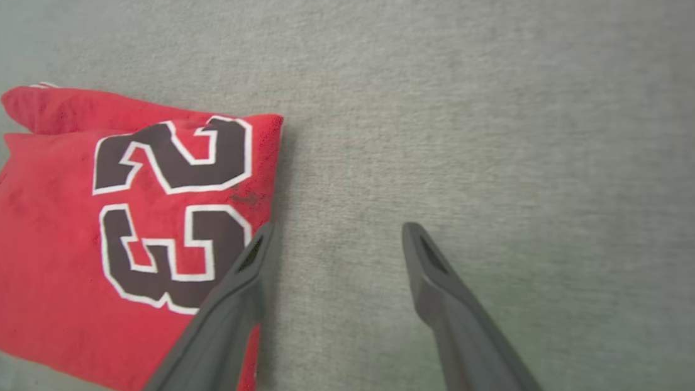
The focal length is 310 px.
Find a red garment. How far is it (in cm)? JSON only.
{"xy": [97, 243], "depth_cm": 14.8}
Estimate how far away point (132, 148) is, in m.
0.141
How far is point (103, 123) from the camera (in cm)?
17.2
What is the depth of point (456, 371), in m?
0.063
